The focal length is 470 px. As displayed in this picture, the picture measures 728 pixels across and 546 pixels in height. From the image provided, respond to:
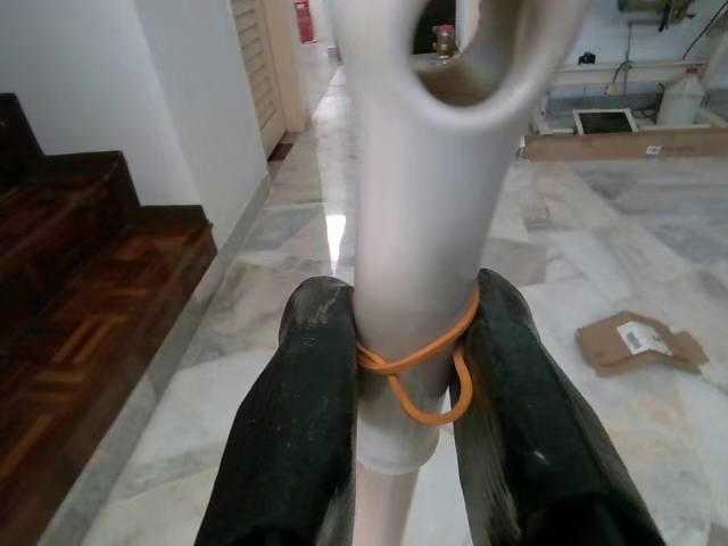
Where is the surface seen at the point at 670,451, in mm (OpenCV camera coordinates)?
(574, 344, 884)

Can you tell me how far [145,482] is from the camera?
36.11 inches

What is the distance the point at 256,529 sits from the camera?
0.256ft

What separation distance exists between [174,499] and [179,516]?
0.123 feet

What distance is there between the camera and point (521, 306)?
0.083 m

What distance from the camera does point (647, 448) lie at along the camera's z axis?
888 millimetres

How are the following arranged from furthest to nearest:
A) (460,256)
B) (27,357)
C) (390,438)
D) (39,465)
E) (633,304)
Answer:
(633,304)
(27,357)
(39,465)
(390,438)
(460,256)

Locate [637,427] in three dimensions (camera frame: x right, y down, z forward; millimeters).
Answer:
(536, 313, 926)

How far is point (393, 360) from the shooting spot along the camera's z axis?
0.078m

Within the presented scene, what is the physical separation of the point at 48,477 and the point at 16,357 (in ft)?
0.960

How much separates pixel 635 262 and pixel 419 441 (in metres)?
1.477

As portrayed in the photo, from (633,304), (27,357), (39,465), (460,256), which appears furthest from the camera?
(633,304)

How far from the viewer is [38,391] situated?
874mm

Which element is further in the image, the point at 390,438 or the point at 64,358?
the point at 64,358

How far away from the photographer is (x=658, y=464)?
864 mm

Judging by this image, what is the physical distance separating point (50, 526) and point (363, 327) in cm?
98.4

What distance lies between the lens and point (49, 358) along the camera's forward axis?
36.90 inches

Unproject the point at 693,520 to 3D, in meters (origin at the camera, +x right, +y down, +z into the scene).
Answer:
(0.550, 0.424, 0.790)

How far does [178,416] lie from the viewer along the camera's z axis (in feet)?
3.411

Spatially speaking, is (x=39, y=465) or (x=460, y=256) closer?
(x=460, y=256)

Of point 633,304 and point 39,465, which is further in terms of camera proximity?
point 633,304

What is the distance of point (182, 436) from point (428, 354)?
1.065 m

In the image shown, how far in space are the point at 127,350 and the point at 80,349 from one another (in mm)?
90
